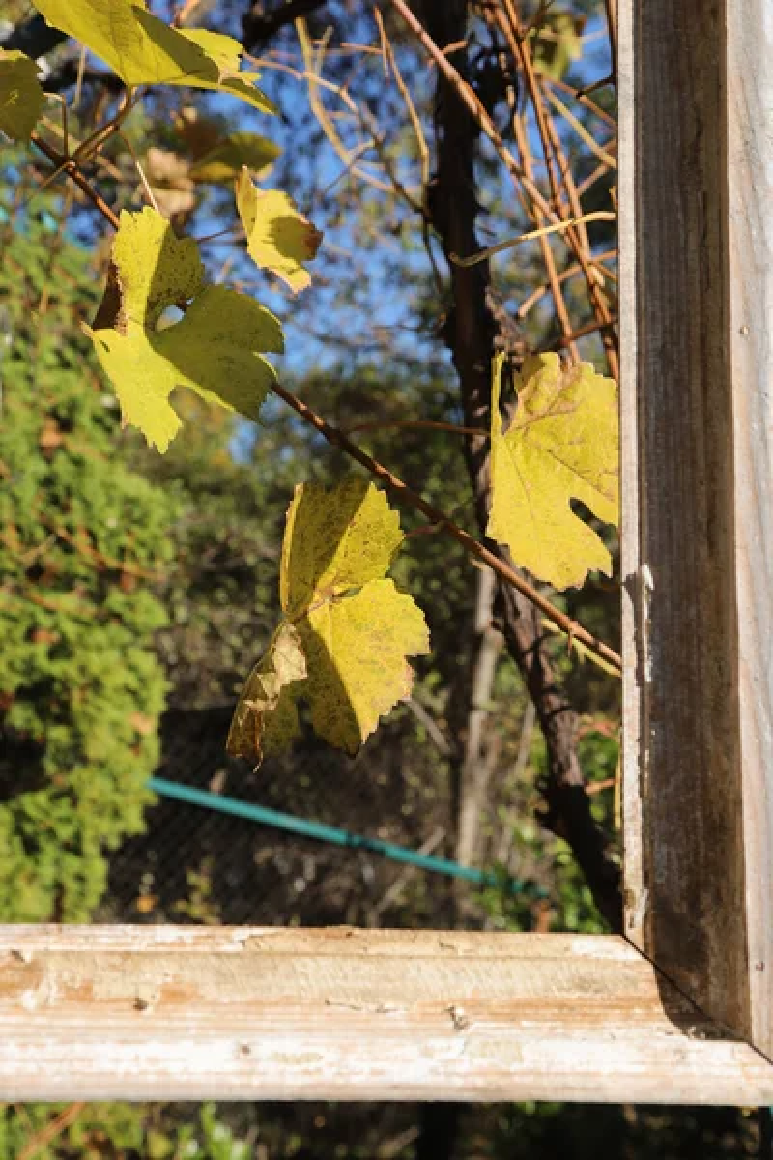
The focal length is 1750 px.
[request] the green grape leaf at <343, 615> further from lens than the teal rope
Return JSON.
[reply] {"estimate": false}
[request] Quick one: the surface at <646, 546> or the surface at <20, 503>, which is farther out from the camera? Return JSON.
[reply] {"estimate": "surface at <20, 503>"}
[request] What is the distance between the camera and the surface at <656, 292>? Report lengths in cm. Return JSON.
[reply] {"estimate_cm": 76.6}
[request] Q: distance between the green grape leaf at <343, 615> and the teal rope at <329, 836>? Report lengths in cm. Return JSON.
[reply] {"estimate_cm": 272.6}
